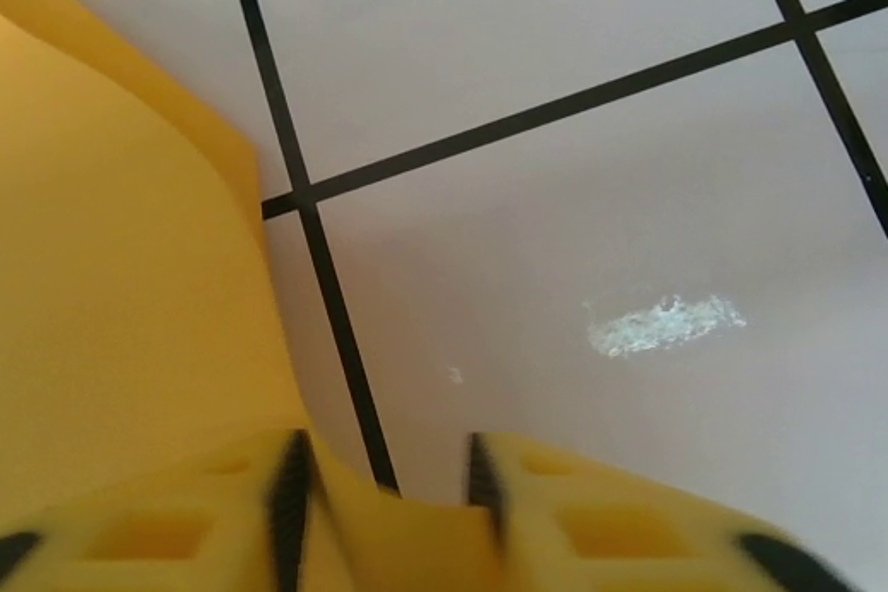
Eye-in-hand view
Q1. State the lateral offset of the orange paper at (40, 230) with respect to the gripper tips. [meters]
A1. left 0.073 meters

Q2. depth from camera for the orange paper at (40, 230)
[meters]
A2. 0.141 meters

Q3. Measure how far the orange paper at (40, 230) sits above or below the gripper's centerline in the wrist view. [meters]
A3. up 0.007 meters

